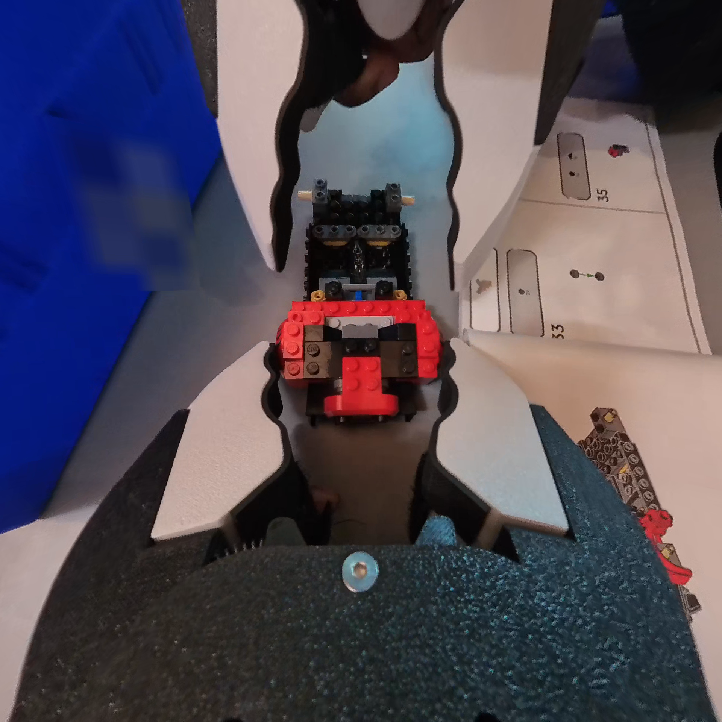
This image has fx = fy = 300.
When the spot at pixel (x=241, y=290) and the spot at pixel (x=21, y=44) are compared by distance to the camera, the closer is the spot at pixel (x=21, y=44).
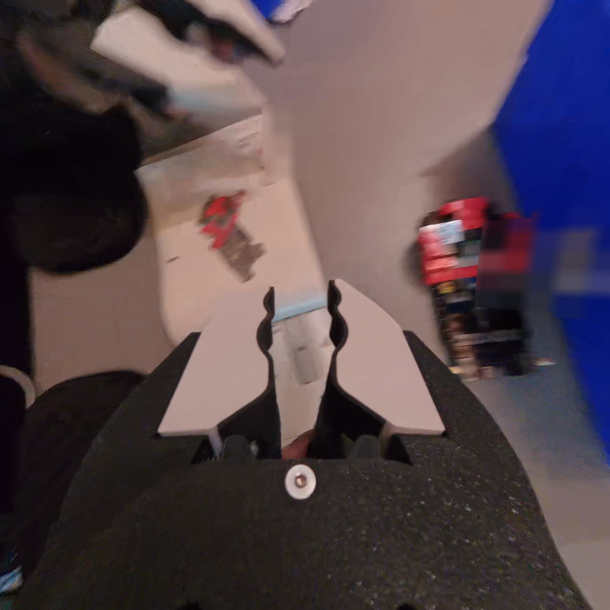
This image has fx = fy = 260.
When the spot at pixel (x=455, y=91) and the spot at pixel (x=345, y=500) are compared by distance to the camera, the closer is the spot at pixel (x=345, y=500).
